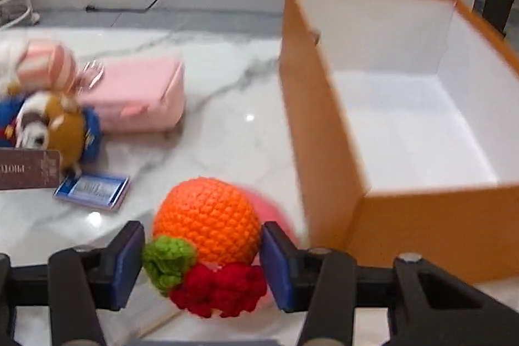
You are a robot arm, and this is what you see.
Q: If the orange container at pixel (459, 220) were knocked straight sideways toward the farther of the photo's left and right edges, which edge would it head for, right or left? Return JSON.
A: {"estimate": "left"}
Q: The pink pouch would fall on which page of a book spread, right or left, if the image is printed as-is? Return JSON.
A: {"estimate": "left"}
Q: Turn the image a quarter turn counterclockwise. Which of the crocheted orange fruit at pixel (208, 217) or the pink pouch would then be further left? Return JSON.
A: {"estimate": "the pink pouch"}
Q: A hand reaching in from which edge of the photo is more likely to knock the blue card at pixel (95, 190), left or right? Return JSON.
A: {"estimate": "left"}
Q: A list sorted from nearest to farthest from the camera puts the pink pouch before the crocheted orange fruit at pixel (208, 217). Is that order correct or wrong? Return JSON.
A: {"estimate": "wrong"}
